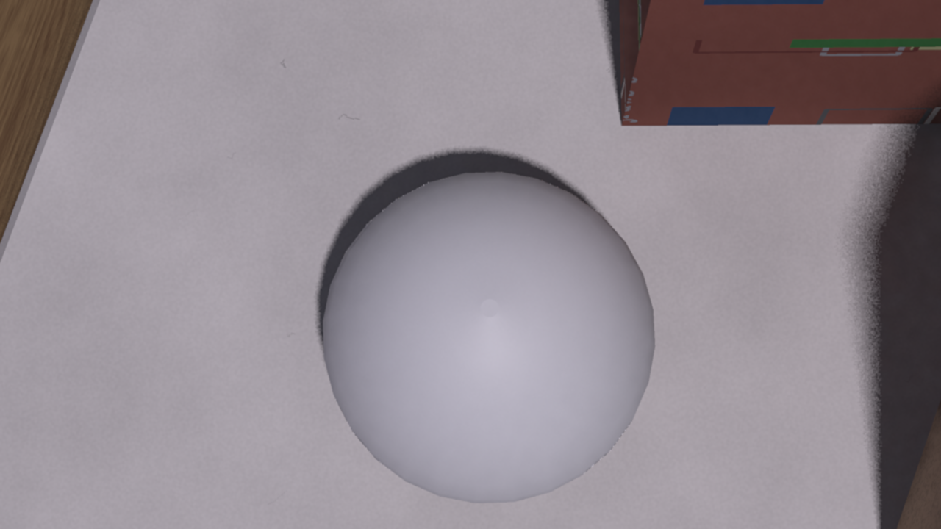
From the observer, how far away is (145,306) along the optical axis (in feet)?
1.774

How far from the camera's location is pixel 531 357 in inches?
18.63

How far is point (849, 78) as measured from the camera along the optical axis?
0.509m

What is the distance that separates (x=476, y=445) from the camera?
479 millimetres

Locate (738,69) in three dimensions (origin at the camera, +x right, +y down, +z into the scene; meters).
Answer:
(0.054, -0.039, 0.502)

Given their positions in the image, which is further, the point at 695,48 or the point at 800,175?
the point at 800,175

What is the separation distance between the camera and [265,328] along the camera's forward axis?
54.0 centimetres

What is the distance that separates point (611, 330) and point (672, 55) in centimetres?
5.6

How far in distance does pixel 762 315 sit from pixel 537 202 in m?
0.076

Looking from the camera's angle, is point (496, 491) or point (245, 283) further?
point (245, 283)

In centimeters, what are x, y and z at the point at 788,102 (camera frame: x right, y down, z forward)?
(6.7, -3.4, 52.8)

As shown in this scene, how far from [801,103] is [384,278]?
105 mm

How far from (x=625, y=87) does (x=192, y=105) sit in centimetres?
9.5

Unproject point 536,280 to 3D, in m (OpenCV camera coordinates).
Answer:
(0.012, 0.003, 0.475)

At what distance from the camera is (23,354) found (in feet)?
1.768

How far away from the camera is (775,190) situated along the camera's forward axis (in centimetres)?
54.5

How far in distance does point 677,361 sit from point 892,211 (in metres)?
0.057

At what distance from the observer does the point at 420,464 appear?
1.598 ft

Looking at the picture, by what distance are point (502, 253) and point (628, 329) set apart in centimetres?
3.0

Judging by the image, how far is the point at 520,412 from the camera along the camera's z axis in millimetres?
476

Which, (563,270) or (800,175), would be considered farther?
(800,175)
